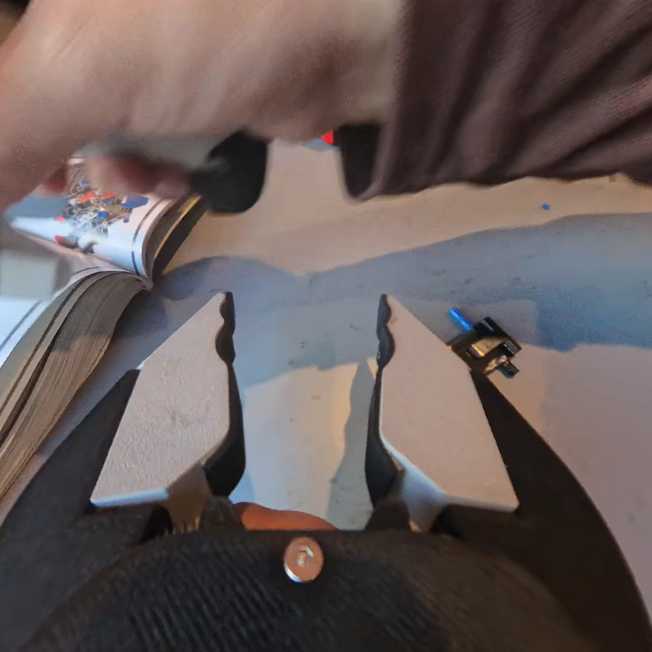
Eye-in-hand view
Next: point column 85, row 292 or point column 651, row 295, which is closer to the camera? -> point column 85, row 292
What's the camera depth reading for point column 224, row 384? (in mm) -> 85
Depth estimate for the blue pin at column 461, row 320, please. (in mm) -> 195
What's the range from the camera to point column 305, row 444? (in mm) -> 170
Say whether point column 331, row 214 is located less than 110 millimetres from the camera that shot this. (yes/no) -> No.
How far away from the viewer does point column 94, row 625 sit? (in mm) -> 41
What depth does the camera see point column 18, row 364 at? (in mm) -> 156
